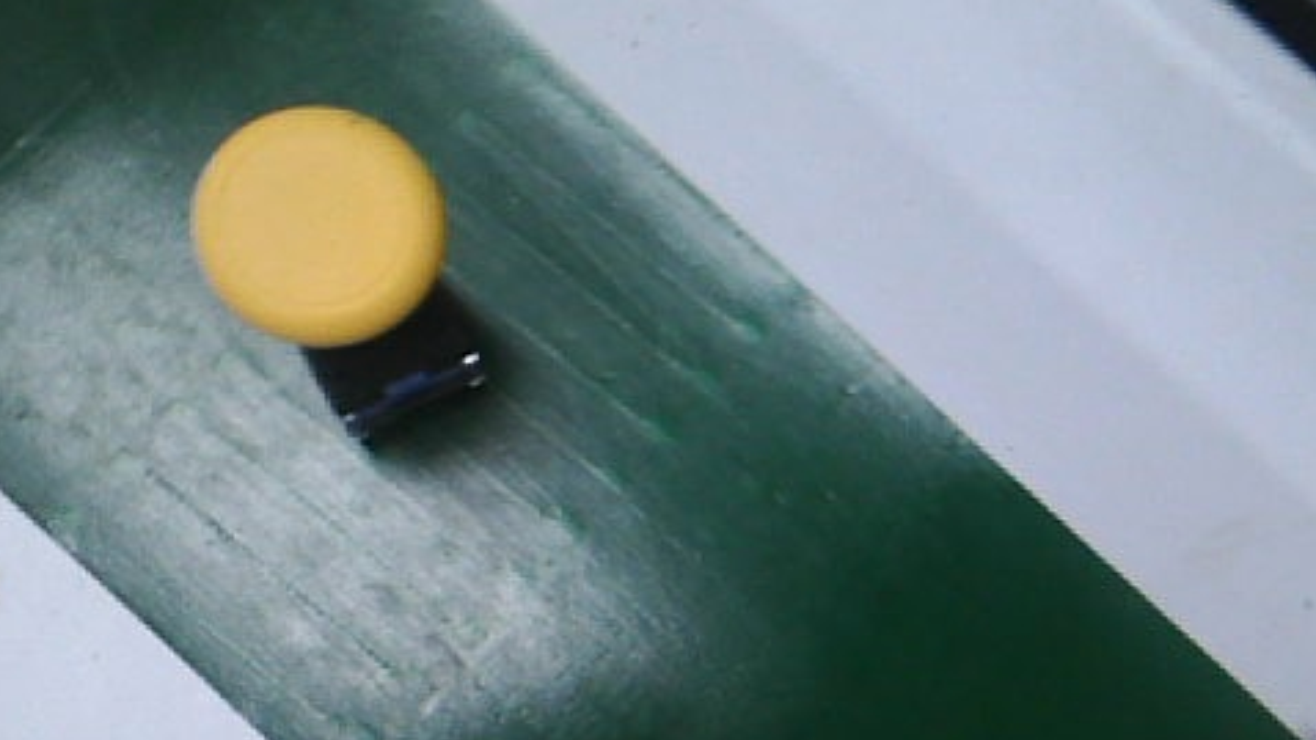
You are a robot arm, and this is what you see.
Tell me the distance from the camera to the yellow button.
19.0 cm or so.
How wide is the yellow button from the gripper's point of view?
Just about 3.4 cm.
